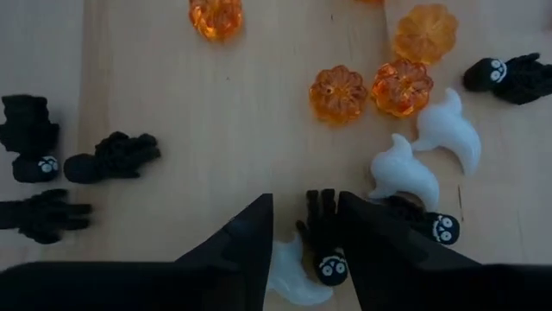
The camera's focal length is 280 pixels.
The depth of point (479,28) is 122 millimeters.
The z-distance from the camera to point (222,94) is 120 millimeters.
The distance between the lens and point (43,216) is 106 millimeters.
